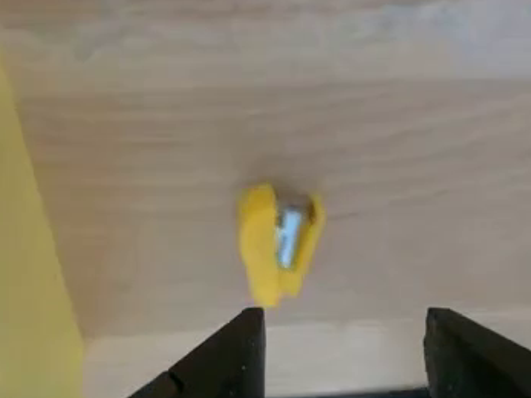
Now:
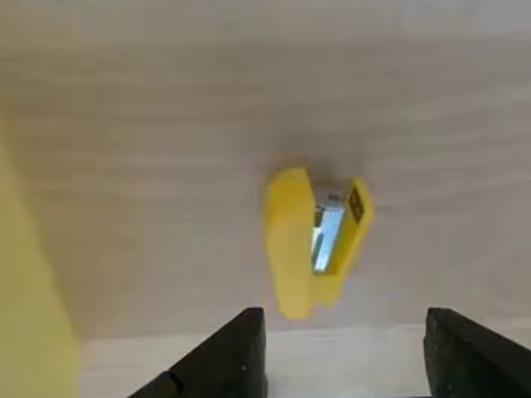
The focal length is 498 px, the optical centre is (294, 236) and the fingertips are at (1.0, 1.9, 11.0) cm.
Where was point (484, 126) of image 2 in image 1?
[412, 146]
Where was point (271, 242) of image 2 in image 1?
[244, 244]
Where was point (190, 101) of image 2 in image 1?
[179, 132]
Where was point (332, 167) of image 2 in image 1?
[292, 182]
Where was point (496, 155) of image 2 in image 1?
[424, 169]
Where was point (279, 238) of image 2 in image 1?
[250, 236]
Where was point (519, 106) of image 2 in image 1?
[438, 130]
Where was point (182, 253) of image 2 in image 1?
[173, 257]
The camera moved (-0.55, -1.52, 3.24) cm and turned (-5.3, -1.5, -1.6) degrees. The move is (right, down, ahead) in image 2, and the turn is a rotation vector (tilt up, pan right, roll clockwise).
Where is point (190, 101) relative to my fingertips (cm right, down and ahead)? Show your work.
Match in image 1: (179, 132)
Lens distortion: small
With the camera's turn undone = (179, 132) rotated by (5.3, 1.5, 1.6) degrees = (194, 80)
Disparity in y = 80 − 101 = -21 px
Pixels from centre = 80 − 236 = -156 px
Depth = (focal length × move down − pixels from centre × move ahead) / disparity = (498 × (-1.52) − (-156) × 3.24) / (-21) = (-756.96 − (-505.44)) / (-21) = -251.52 / (-21) = 12.0 cm
Right of the camera = (x − centre x) × depth / focal length = (190 − 294) × 12.0 / 498 = -2.5 cm
Down from the camera = (y − centre y) × depth / focal length = (101 − 236) × 12.0 / 498 = -3.3 cm
Offset = (right, down, depth) − fingertips = (-2.5, -3.3, 12.0) − (1.0, 1.9, 11.0) = (-3.5, -5.2, 1.0) cm
Between the fingers? no
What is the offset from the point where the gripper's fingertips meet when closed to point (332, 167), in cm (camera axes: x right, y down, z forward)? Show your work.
Match in image 1: (292, 182)
Lens distortion: small
With the camera's turn undone = (292, 182) rotated by (5.3, 1.5, 1.6) degrees = (307, 135)
Disparity in y = 135 − 167 = -32 px
Pixels from centre = 135 − 236 = -101 px
Depth = (focal length × move down − pixels from centre × move ahead) / disparity = (498 × (-1.52) − (-101) × 3.24) / (-32) = (-756.96 − (-327.24)) / (-32) = -429.72 / (-32) = 13.4 cm
Right of the camera = (x − centre x) × depth / focal length = (332 − 294) × 13.4 / 498 = 1.0 cm
Down from the camera = (y − centre y) × depth / focal length = (167 − 236) × 13.4 / 498 = -1.9 cm
Offset = (right, down, depth) − fingertips = (1.0, -1.9, 13.4) − (1.0, 1.9, 11.0) = (0.0, -3.8, 2.4) cm
Between the fingers? no
